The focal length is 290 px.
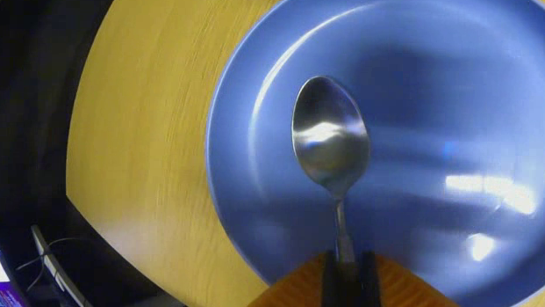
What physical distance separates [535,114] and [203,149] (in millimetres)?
217

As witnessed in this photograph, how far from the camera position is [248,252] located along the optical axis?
0.160 metres

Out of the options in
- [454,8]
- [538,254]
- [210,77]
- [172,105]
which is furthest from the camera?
[172,105]

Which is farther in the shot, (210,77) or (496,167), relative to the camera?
(210,77)

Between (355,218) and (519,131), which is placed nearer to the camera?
(519,131)

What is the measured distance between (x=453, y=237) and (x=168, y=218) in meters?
0.221

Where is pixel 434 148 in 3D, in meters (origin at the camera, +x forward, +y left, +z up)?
(0.128, -0.081, 0.003)

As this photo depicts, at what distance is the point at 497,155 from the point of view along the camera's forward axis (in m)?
0.110

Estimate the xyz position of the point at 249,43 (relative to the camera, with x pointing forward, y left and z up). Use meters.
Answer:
(0.157, 0.016, 0.072)

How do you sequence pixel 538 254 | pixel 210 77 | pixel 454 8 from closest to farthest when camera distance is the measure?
pixel 538 254
pixel 454 8
pixel 210 77

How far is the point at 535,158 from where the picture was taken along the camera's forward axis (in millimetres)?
97

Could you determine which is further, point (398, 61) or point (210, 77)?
point (210, 77)

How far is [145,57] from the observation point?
26.6 cm

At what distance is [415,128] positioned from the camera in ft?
0.436

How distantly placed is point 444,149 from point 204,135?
0.542 ft

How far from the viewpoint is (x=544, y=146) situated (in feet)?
0.309

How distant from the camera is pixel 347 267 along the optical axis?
119 millimetres

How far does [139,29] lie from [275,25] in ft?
0.730

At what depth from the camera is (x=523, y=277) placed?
0.089 meters

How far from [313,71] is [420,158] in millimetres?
82

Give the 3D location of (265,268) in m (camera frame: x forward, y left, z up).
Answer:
(0.156, 0.008, -0.076)

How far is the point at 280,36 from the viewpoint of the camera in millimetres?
156

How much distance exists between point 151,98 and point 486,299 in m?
0.305
